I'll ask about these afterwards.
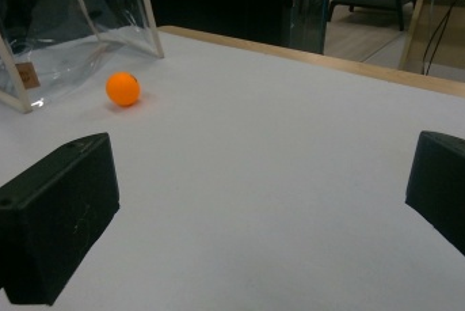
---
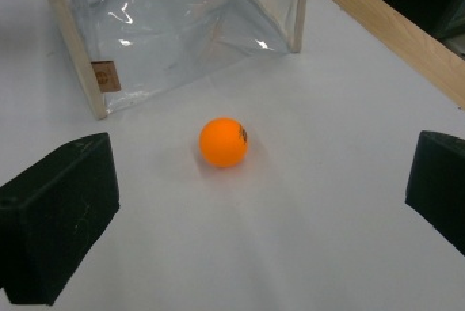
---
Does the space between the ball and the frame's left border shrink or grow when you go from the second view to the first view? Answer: Shrink
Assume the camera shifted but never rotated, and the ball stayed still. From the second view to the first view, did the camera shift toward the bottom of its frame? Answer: Yes
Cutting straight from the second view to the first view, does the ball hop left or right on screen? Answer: Left
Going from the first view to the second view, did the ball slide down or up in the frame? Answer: Down
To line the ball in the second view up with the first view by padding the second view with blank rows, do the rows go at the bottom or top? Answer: Bottom
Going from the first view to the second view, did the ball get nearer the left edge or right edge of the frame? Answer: Right edge
